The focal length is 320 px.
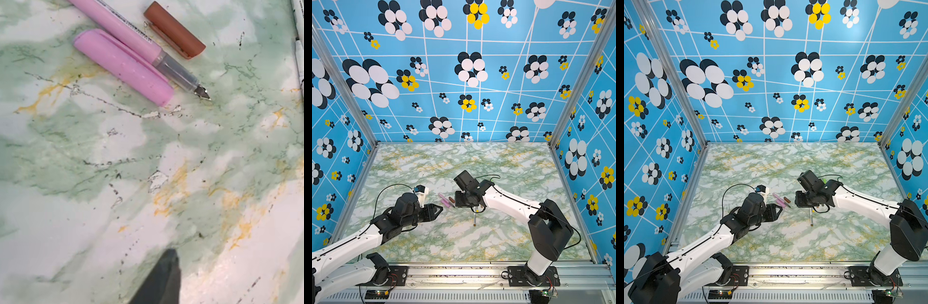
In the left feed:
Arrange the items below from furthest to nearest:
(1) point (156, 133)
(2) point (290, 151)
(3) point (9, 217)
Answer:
(2) point (290, 151) → (1) point (156, 133) → (3) point (9, 217)

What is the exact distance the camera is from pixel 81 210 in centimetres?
18.8

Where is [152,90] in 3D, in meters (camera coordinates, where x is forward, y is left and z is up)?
(0.190, -0.001, 0.034)

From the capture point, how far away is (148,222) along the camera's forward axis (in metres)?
0.201

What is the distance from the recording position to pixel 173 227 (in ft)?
0.675

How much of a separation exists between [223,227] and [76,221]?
0.290 ft

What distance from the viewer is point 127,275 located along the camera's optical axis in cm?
19.6

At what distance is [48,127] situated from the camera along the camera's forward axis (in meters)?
0.182

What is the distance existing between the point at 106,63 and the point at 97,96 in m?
0.018

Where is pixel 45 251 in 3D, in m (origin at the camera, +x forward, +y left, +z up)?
(0.183, 0.045, -0.040)

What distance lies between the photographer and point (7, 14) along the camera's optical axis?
17.5 cm

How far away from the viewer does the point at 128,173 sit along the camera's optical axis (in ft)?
0.644

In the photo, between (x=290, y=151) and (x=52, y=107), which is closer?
(x=52, y=107)

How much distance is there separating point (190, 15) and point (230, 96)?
2.36 inches

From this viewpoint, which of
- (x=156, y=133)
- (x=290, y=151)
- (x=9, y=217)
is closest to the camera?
(x=9, y=217)

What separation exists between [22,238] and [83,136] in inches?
1.89

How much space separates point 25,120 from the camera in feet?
0.587

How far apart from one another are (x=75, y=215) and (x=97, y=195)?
13mm

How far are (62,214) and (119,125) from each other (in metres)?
0.048

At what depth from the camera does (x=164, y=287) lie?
3.43 inches

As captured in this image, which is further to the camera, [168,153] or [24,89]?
[168,153]

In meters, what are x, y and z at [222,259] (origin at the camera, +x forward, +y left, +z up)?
(0.218, -0.047, -0.063)
